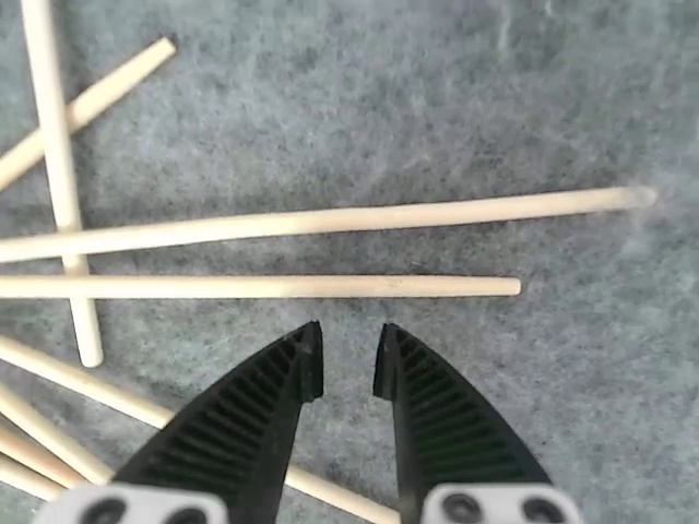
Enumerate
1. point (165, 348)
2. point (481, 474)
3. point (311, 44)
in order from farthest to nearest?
point (165, 348), point (311, 44), point (481, 474)

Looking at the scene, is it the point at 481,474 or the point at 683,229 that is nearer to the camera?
the point at 481,474

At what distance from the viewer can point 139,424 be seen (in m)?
0.14

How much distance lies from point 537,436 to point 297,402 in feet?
0.25

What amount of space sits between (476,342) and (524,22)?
81mm

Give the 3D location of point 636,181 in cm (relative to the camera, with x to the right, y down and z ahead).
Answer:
(6.9, -2.0, 12.4)

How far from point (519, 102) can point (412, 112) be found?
26mm

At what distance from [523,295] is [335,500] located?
80 mm

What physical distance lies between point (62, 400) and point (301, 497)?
0.08 meters

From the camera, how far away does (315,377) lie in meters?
0.12

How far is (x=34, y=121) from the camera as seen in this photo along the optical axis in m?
0.12

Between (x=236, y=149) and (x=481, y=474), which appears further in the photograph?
(x=236, y=149)

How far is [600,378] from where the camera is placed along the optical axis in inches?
5.44

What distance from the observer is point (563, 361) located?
0.14 meters

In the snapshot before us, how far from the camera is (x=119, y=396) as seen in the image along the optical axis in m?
0.14

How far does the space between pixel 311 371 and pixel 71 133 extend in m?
0.09

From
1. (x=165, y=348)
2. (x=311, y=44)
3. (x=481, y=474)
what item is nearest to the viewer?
(x=481, y=474)

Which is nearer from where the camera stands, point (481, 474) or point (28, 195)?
point (481, 474)

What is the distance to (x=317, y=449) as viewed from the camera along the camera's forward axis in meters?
0.14

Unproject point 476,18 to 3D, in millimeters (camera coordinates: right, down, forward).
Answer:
(27, -57, 115)

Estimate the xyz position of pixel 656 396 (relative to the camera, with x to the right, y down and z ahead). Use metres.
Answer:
(0.084, 0.038, 0.139)

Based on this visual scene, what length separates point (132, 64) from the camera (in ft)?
0.39

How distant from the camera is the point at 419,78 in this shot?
0.391 ft
